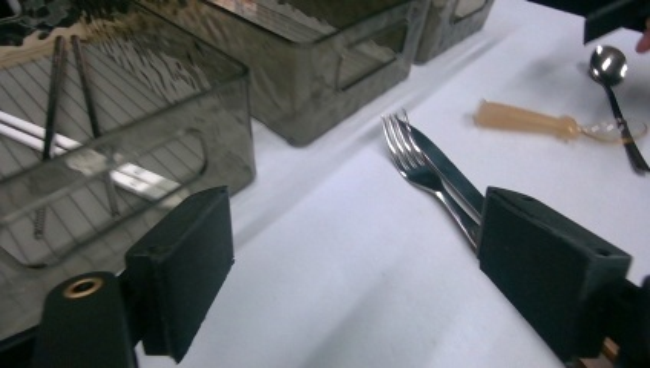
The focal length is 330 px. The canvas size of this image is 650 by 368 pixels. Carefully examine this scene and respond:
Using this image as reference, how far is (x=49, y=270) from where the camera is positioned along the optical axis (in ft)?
0.45

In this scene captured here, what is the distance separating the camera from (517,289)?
0.08 m

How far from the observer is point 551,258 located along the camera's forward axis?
0.07 meters

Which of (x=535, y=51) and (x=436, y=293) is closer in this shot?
(x=436, y=293)

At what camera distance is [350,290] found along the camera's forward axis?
0.17m

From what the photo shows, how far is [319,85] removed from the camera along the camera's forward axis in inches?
8.28

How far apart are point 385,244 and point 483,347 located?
69 mm

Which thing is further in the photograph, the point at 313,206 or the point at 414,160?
the point at 414,160

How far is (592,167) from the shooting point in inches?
9.81

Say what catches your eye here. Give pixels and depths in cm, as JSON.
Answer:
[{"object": "fork", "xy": [417, 164], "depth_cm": 23.2}]

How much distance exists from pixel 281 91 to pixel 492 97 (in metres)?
0.20

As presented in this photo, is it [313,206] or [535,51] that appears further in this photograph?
[535,51]

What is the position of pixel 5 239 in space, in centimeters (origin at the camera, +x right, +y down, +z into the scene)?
(-16.9, 3.0, 17.5)

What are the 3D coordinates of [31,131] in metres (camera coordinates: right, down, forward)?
(-0.199, -0.036, 0.224)

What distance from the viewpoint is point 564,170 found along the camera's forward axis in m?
0.24

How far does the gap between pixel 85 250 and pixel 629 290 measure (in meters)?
0.18

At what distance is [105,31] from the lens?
0.890ft

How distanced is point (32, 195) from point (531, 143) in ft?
1.00
